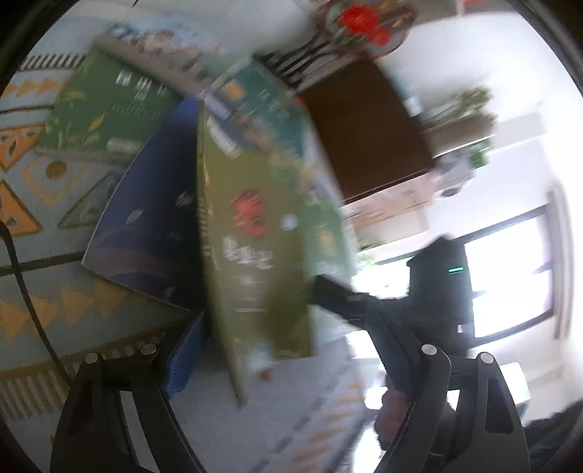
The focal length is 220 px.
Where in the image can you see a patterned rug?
[44,189]

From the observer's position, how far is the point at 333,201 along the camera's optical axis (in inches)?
16.75

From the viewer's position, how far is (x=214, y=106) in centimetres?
19.4

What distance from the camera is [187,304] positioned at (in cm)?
14.0

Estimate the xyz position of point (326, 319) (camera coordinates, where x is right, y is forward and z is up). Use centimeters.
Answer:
(4.8, 27.6, -9.9)

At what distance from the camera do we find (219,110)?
200 millimetres

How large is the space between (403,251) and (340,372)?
164.7 centimetres

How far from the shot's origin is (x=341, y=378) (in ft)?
0.924

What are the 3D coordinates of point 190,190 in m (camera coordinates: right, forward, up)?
(-0.078, 0.163, 0.041)

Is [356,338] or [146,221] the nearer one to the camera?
[146,221]

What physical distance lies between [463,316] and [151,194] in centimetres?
27.2

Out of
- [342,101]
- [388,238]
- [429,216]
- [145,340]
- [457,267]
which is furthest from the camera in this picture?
[388,238]

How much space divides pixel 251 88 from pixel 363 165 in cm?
31.2

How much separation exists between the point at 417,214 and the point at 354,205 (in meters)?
1.210

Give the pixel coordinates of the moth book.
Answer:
[251, 255]

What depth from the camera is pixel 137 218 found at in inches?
4.87

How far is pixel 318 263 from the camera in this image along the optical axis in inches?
11.40

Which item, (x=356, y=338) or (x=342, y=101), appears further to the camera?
(x=342, y=101)

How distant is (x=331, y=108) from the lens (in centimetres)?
50.6

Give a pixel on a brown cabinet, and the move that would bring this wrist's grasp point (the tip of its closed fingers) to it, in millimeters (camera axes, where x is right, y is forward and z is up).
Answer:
(364,127), offset (181, 332, 309)
